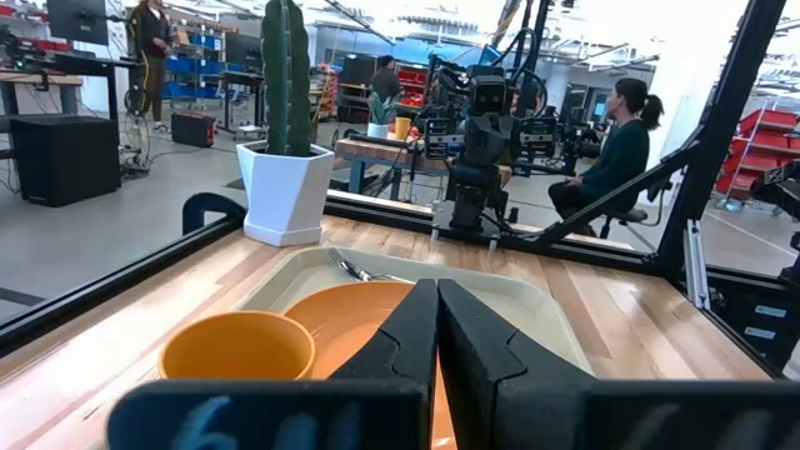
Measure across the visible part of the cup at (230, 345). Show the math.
Real size: about 7.9 cm
Edge pixels: (165, 345), (314, 345)
Apparent size = 314 - 165 = 149 px
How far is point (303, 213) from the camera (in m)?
0.621
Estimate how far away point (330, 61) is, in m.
4.361
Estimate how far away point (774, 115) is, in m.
4.351
